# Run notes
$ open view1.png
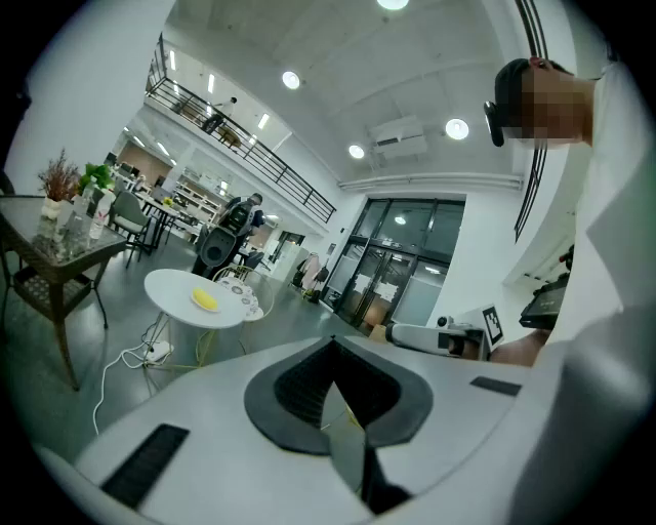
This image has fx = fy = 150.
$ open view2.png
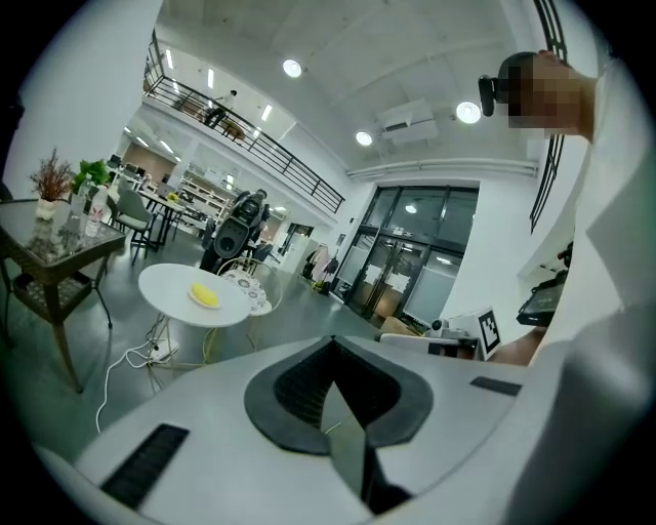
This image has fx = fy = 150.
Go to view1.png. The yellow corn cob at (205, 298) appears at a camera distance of 0.56 metres.
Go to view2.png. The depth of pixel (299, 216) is 6.15 metres.
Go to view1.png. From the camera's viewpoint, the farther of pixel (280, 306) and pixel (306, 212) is pixel (306, 212).
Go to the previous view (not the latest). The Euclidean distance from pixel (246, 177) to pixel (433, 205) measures 5.75 metres.
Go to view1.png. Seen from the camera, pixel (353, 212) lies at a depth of 5.70 metres.
